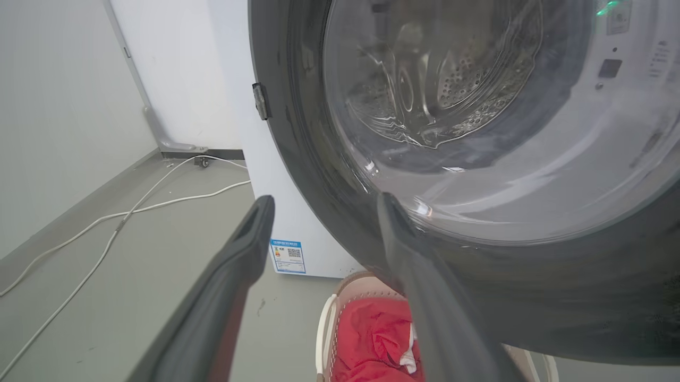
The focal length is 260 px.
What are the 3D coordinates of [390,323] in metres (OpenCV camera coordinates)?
(0.091, 0.240, 0.445)

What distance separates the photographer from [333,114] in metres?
0.380

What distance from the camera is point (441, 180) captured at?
0.432 meters

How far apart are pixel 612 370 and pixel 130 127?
152.3cm

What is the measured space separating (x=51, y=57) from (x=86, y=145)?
0.895 ft

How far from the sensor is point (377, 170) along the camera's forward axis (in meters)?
0.436

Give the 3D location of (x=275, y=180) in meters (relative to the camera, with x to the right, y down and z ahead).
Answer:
(-0.107, -0.008, 0.455)

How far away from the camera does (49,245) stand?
0.763m

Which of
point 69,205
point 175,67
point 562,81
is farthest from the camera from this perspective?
point 175,67

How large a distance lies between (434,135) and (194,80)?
954 millimetres

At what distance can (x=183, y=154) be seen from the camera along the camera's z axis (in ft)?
3.784

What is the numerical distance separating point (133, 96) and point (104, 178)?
338 millimetres

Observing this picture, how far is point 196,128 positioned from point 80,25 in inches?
18.82

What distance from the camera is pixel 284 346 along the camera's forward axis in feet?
1.681

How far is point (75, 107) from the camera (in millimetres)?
781

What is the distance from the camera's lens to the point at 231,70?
0.350 m

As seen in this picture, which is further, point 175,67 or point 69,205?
point 175,67

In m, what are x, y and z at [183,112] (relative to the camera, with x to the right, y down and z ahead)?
(-0.634, -0.299, 1.061)

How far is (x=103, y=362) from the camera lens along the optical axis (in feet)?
1.629

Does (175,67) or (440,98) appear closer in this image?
(440,98)

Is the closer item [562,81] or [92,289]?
[562,81]

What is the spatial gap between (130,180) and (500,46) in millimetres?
1259

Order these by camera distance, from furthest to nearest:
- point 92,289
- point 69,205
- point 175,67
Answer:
point 175,67 → point 69,205 → point 92,289
